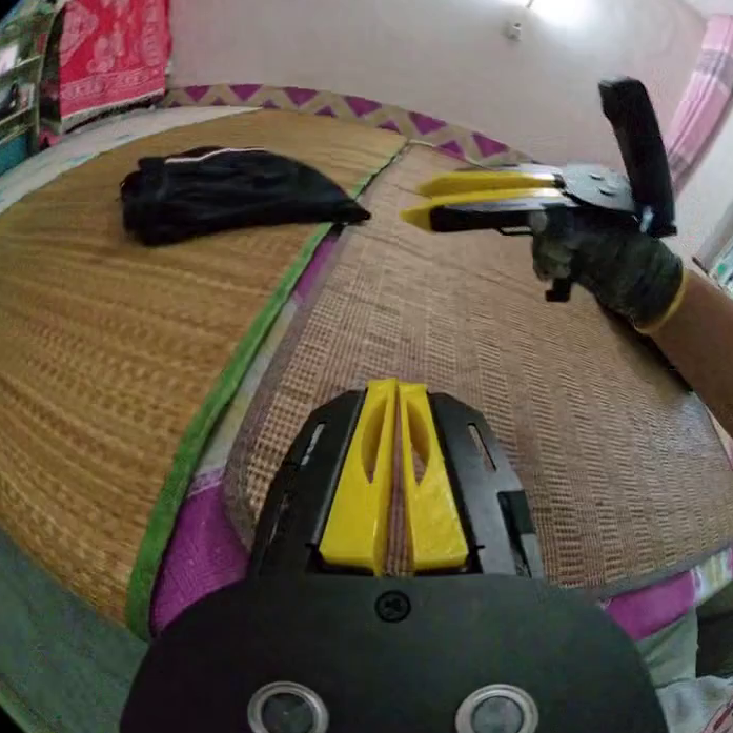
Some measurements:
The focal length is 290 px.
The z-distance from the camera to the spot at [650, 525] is 215 mm.
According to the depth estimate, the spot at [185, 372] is 224 mm from the camera.
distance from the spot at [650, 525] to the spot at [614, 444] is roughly 119 mm
